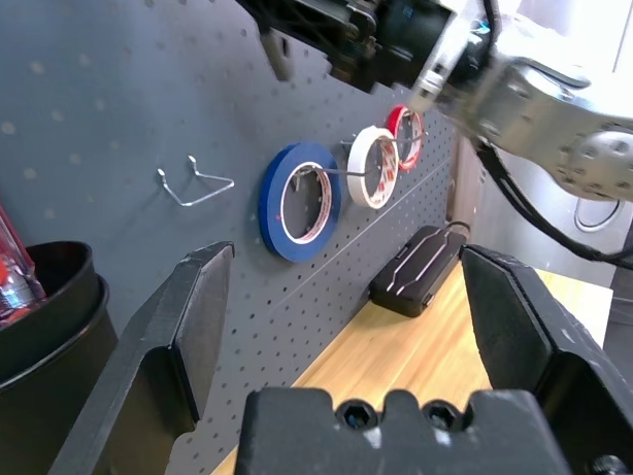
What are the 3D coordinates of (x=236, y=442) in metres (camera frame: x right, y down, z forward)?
(-0.082, 0.210, 0.414)

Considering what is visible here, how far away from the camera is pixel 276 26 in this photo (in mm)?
210

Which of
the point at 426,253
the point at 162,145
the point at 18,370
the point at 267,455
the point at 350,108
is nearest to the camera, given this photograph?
the point at 267,455

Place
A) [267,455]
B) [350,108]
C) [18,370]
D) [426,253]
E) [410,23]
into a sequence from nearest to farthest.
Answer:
[267,455]
[18,370]
[410,23]
[350,108]
[426,253]

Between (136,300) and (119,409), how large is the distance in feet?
0.78

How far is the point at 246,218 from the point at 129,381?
286mm

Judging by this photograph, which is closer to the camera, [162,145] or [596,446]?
[596,446]

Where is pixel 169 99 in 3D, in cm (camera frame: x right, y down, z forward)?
(-9.7, -9.2, 26.7)

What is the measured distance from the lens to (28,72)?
0.20 meters

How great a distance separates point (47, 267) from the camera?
0.19 metres

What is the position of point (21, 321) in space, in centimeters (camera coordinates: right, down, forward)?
(-9.5, 2.7, 13.0)

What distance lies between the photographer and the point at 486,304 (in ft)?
0.35

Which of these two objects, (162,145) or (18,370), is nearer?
(18,370)

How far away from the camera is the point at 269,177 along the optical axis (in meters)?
0.35

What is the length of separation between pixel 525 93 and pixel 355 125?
27.6cm

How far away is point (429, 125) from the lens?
62.9 cm

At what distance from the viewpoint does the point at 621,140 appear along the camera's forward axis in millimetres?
185

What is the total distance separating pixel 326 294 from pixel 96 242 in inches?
11.31

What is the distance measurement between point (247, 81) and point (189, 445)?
31.6 cm

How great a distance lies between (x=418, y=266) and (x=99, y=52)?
19.24 inches

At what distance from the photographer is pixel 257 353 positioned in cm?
40.9

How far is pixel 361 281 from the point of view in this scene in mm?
558

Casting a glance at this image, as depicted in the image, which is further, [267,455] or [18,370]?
[18,370]
